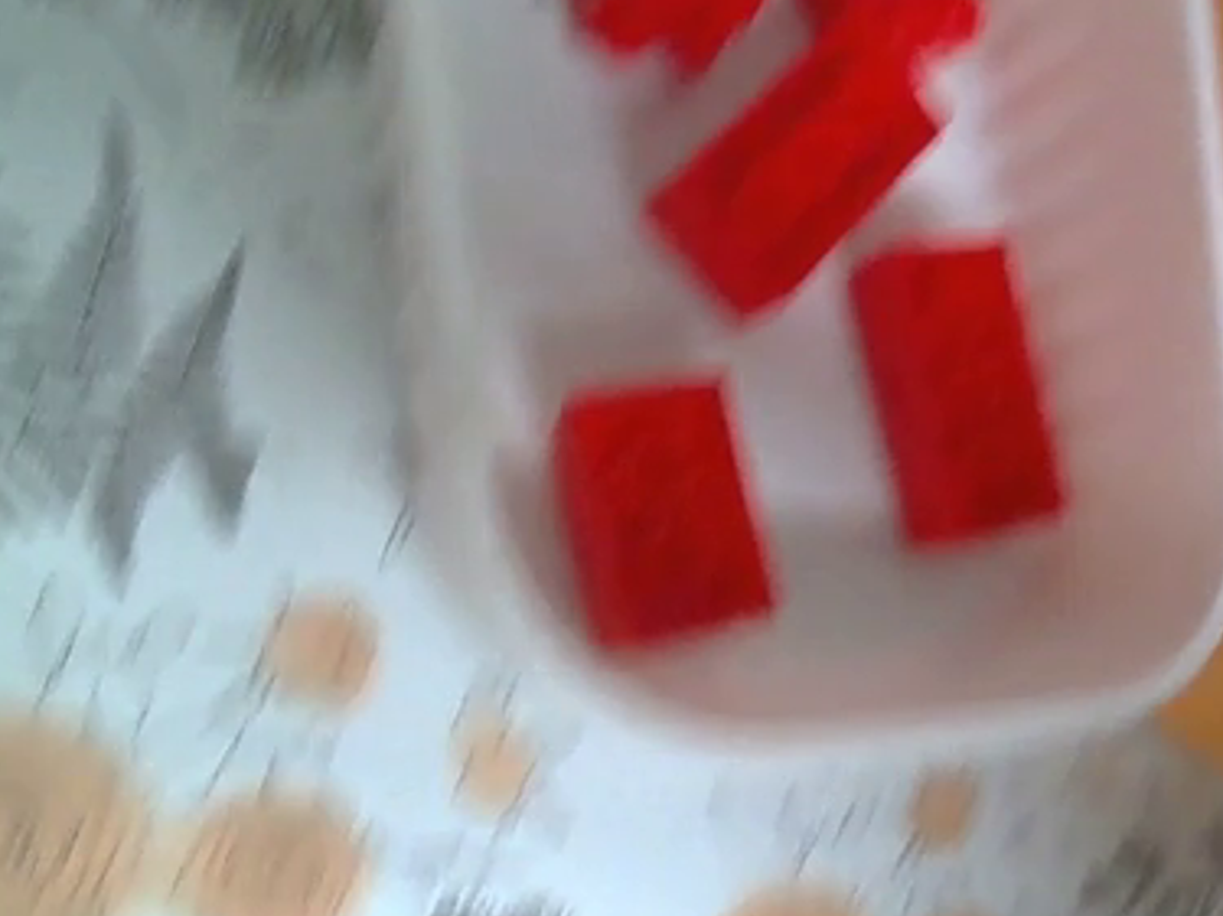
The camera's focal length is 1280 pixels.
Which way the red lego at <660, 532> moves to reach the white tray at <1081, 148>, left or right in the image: right.
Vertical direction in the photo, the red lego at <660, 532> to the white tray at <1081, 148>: up.
